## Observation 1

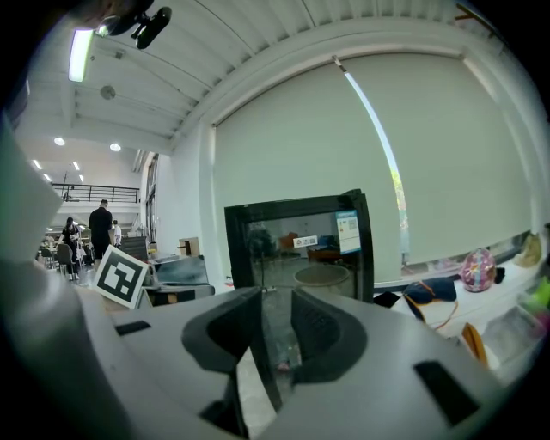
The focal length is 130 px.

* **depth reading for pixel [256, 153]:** 1.2 meters
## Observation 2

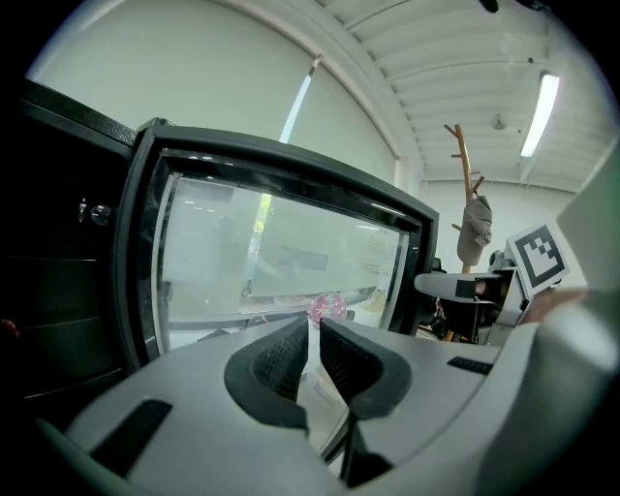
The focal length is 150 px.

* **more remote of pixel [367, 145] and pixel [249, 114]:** pixel [367, 145]
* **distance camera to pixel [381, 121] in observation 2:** 1.4 meters
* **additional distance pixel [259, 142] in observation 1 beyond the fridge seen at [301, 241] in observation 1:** 0.9 meters
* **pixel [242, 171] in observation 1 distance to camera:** 1.3 meters
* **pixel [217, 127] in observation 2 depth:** 0.5 meters
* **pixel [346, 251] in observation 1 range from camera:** 0.3 meters
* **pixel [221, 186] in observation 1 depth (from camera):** 1.5 meters
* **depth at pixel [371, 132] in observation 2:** 1.4 meters
